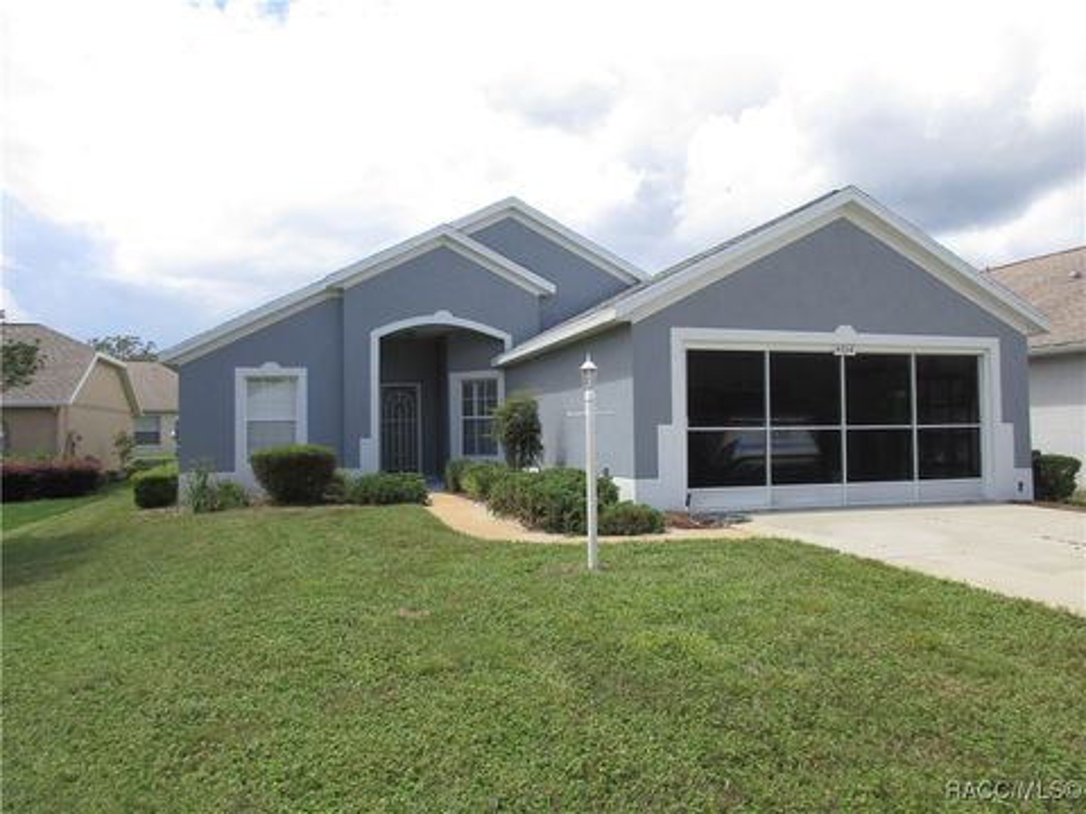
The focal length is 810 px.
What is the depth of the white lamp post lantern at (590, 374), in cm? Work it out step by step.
Endpoints: (587, 355), (592, 389)
True span ≈ 36.0 cm
Span in pixels = sqrt((592 - 587)^2 + (389 - 355)^2) = 34 px
Depth = focal length * true span / span in pixels = 810 * 36.0 / 34 = 857.6 cm
